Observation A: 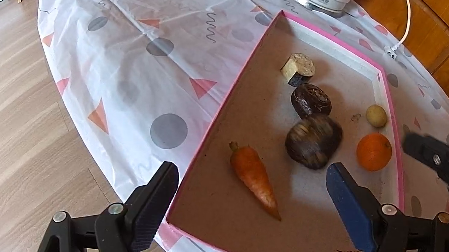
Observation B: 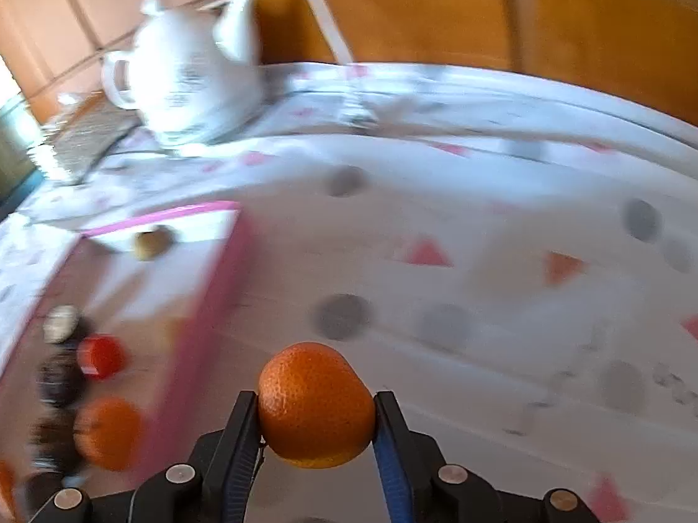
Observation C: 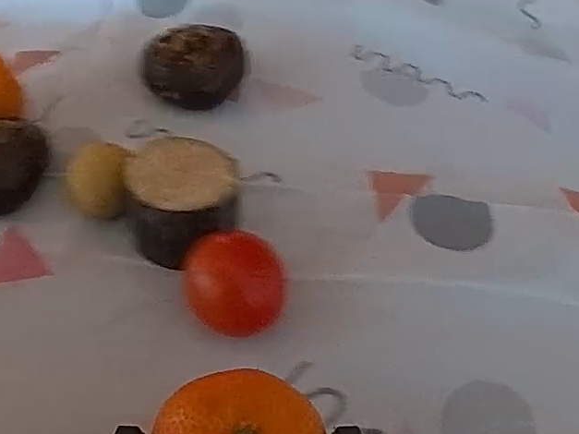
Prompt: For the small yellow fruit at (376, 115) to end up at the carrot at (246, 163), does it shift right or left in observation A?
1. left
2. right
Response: 1. left

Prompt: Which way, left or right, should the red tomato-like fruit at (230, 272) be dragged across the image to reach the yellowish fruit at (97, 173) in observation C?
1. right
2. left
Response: 2. left

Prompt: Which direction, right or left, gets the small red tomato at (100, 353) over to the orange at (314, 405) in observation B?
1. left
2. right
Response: 2. right

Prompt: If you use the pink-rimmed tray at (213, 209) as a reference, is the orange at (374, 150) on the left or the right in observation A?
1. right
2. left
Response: 1. right

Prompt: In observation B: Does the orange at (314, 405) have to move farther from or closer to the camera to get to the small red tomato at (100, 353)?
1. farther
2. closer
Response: 1. farther

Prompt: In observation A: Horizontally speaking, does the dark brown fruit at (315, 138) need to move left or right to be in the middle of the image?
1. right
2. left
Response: 2. left

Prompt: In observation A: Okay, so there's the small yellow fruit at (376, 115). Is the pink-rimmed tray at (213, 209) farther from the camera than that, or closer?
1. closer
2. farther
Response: 1. closer

